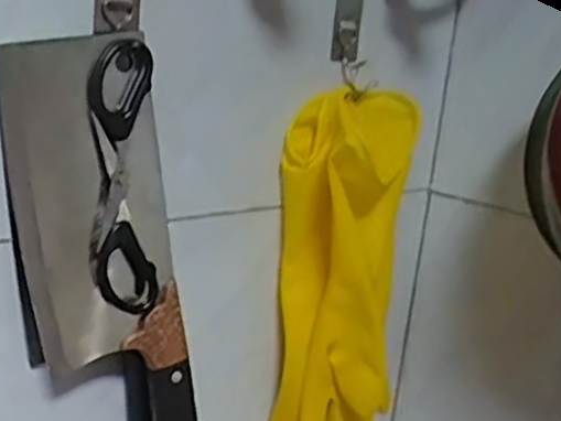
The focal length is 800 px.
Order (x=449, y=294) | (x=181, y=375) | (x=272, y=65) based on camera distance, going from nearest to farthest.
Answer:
1. (x=181, y=375)
2. (x=272, y=65)
3. (x=449, y=294)

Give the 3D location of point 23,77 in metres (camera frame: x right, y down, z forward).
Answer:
(-0.133, -0.069, 0.410)

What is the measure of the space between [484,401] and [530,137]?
0.255 meters

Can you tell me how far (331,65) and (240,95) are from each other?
0.077 meters

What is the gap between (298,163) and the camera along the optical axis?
1.819 feet

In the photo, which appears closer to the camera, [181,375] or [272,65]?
[181,375]

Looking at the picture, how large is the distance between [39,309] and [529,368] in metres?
0.404

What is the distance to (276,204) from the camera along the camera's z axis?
568 mm

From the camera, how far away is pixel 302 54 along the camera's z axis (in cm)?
55.8

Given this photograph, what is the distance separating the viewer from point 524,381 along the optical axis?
0.662 m

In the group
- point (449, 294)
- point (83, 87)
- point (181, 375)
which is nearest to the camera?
point (83, 87)

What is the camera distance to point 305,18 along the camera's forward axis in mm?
551

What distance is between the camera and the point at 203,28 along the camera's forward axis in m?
0.517

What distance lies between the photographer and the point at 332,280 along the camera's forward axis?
0.572m

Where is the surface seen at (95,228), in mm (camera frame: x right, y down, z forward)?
(-103, 10, 440)

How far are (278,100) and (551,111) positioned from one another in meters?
0.180

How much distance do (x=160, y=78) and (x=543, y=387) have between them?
0.395 m

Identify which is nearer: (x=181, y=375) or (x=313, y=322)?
(x=181, y=375)

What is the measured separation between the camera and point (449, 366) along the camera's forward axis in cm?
71.1

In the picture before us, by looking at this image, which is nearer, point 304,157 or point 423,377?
point 304,157

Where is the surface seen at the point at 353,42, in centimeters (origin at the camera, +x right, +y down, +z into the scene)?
(5.3, -12.2, 58.3)

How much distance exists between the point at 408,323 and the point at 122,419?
1.019 ft

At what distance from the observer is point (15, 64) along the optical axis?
40.7 centimetres
